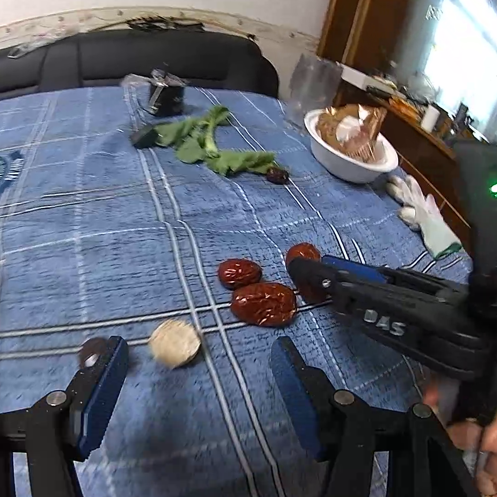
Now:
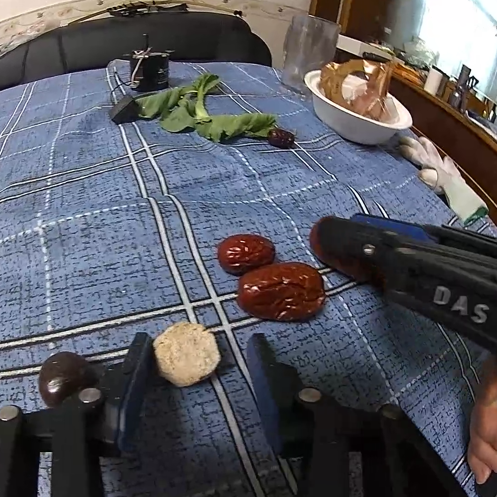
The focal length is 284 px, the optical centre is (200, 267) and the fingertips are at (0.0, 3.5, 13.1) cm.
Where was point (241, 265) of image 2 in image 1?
[235, 282]
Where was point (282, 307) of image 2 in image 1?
[263, 315]
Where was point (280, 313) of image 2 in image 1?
[261, 320]
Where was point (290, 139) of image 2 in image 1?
[285, 177]
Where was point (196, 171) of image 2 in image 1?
[204, 203]
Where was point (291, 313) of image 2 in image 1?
[270, 321]
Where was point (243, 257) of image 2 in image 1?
[237, 277]
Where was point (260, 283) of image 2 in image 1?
[248, 296]
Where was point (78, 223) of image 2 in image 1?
[109, 238]
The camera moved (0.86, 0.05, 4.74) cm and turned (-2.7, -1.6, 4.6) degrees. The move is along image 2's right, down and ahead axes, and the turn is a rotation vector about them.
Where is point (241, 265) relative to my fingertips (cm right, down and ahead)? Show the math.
Same point in image 1: (235, 282)
Lens distortion: small
Without the rotation = (235, 282) rotated by (2.7, 1.6, -4.6) degrees = (244, 265)
Parallax in x = 244 - 241 = 3 px, too small to triangulate
Depth: about 14.4 cm
Right of the camera = (x - centre x) * depth / focal length = (241 - 200) * 14.4 / 284 = 2.1 cm
Down from the camera = (y - centre y) * depth / focal length = (265 - 267) * 14.4 / 284 = -0.1 cm
Offset = (right, down, depth) - fingertips = (2.1, -0.1, 14.4) - (0.0, 3.5, 13.1) = (2.1, -3.6, 1.3) cm
Between the fingers? no
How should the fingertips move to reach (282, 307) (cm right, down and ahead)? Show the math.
Same point in image 1: (263, 315)
Lens distortion: too large to triangulate
Depth: about 12.9 cm
Right of the camera: about 3.9 cm
Down from the camera: about 1.9 cm
Offset = (right, down, depth) - fingertips = (3.9, 1.9, 12.9) - (0.0, 3.5, 13.1) = (3.9, -1.6, -0.2) cm
Between the fingers? maybe
